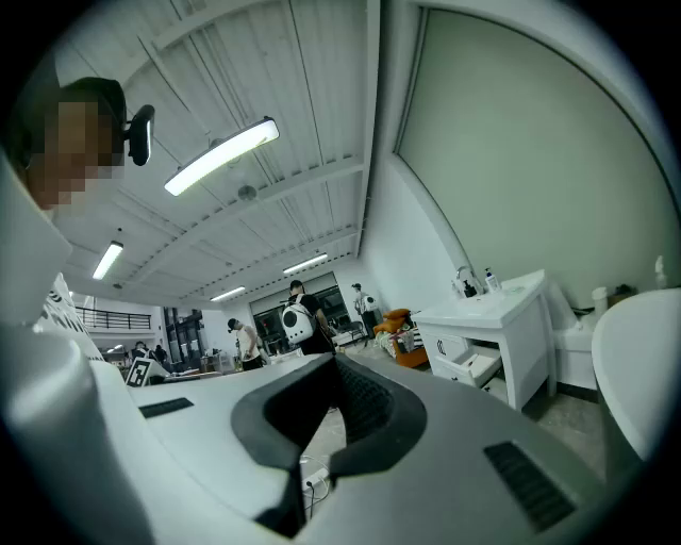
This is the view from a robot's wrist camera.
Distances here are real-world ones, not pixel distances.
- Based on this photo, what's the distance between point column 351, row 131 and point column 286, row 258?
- Around 2.97 m.
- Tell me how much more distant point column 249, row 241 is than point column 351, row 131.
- Around 1.33 m.
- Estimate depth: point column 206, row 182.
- Around 1.42 m.
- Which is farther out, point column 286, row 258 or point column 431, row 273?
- Point column 286, row 258.
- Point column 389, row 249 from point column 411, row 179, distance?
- Around 1.33 m.
